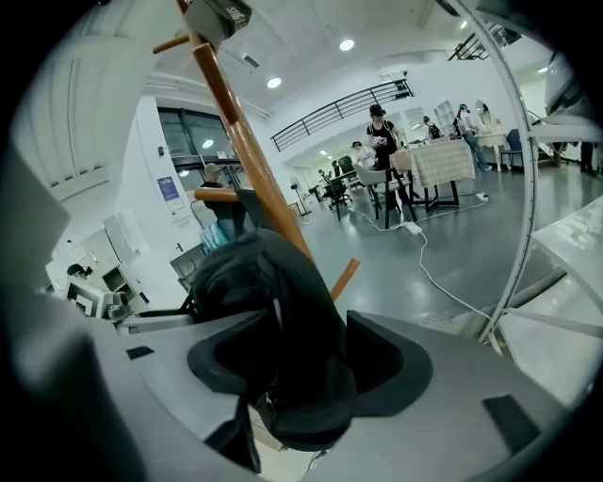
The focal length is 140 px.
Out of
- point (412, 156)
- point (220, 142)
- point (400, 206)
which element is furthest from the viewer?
point (220, 142)

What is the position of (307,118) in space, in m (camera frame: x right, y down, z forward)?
(0.109, -4.779, 4.466)

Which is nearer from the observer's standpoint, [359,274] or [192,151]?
[359,274]

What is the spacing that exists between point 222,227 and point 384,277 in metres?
2.003

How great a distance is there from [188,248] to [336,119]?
607.1 centimetres

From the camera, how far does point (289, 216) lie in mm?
195

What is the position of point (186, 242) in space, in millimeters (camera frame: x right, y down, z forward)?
(-2024, 11, 2014)

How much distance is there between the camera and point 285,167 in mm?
5555

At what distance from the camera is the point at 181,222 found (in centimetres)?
200.5

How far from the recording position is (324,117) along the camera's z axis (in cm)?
431.1

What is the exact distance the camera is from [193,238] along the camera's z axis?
215.5cm

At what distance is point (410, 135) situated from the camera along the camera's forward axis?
12.301 feet

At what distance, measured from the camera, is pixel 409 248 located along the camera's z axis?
1.077m

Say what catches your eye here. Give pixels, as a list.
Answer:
- backpack [264, 302]

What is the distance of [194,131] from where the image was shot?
263.0 cm

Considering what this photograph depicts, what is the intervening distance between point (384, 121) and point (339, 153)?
395.3cm

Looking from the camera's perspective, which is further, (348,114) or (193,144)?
(348,114)

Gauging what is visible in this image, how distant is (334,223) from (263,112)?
5.601m
